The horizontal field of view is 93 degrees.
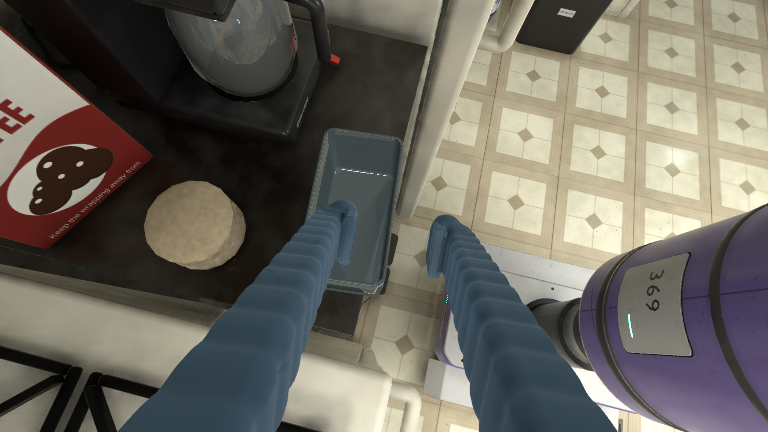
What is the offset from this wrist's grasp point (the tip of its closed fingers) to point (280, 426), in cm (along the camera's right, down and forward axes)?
(-9.9, 17.1, 2.5)

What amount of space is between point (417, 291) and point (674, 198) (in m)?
1.098

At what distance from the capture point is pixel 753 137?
155.7 cm

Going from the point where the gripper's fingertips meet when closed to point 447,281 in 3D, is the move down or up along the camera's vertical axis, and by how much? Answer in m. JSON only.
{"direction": "down", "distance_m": 0.025}

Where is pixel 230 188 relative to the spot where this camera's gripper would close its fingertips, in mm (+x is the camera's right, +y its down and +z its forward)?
(-189, -50, 133)

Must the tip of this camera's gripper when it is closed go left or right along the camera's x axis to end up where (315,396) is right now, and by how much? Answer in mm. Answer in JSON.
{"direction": "left", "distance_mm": 74}

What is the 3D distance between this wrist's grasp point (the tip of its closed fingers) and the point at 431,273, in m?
0.048

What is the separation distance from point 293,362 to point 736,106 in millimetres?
2225

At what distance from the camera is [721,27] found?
5.713 feet

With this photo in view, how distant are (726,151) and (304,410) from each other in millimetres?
1966

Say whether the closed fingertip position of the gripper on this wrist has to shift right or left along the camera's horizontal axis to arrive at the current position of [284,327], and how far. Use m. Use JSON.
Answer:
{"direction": "left", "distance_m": 0.036}

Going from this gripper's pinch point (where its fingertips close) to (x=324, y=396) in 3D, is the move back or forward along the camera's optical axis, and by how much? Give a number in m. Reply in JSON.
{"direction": "forward", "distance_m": 0.057}

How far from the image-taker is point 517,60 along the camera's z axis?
5.337 ft

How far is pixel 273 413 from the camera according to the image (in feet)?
0.301

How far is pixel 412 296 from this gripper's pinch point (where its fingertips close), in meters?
1.024

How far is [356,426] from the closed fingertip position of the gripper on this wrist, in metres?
0.195

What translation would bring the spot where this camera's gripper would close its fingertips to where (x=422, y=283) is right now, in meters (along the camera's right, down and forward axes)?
(0.130, 0.223, 1.001)

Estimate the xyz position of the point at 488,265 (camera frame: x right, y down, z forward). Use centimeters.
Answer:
(5.7, 2.7, 19.9)

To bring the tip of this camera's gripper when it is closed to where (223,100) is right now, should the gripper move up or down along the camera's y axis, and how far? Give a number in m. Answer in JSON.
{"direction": "up", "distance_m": 0.154}

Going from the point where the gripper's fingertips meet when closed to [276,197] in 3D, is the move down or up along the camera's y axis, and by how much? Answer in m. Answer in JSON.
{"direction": "up", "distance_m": 0.040}
